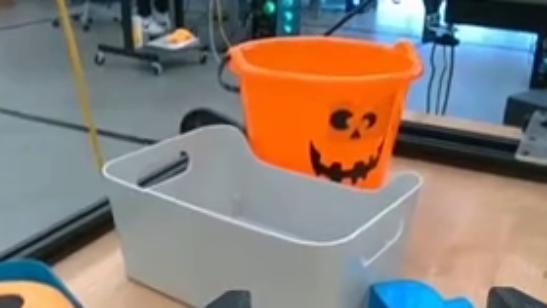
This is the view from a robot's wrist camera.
Let me know whether the point at (366, 98) is farther from the camera than 36 in. (Y/N)
N
What's the depth of the point at (368, 307) in this frame, in inches? Leave out the unit.
15.7
If I'm looking through this camera, how far away is the point at (198, 195), in inches? Leave out the unit.
20.6
Between the point at (286, 4) and the point at (546, 18), what's closest to the camera?
point at (546, 18)
What depth does the camera see the point at (327, 106) at, in inches? Leave out the unit.
19.2
Does the point at (51, 211) sit beyond the 200 in mark from the camera? (Y/N)
N
Roughly how far is the point at (366, 98) from the point at (368, 307) in the actual scene, in inches? Leave out the unit.
6.6
